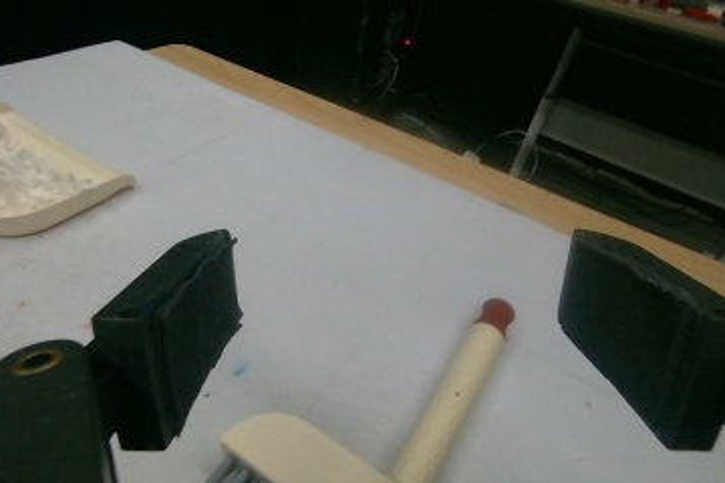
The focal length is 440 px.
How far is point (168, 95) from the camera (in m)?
0.487
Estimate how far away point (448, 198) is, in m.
0.409
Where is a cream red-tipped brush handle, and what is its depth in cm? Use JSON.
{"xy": [409, 459], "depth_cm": 20.5}
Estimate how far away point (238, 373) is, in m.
0.247
